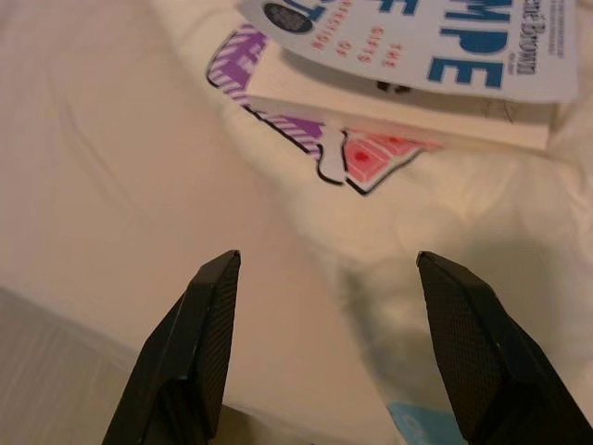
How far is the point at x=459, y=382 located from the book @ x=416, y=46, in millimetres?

212 millimetres

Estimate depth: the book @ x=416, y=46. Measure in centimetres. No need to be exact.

23 centimetres

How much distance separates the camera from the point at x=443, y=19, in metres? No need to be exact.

0.24 metres

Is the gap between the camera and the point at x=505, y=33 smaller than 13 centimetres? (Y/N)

N

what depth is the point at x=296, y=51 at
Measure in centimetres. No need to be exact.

23 centimetres

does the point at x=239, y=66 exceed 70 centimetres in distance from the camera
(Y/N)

N

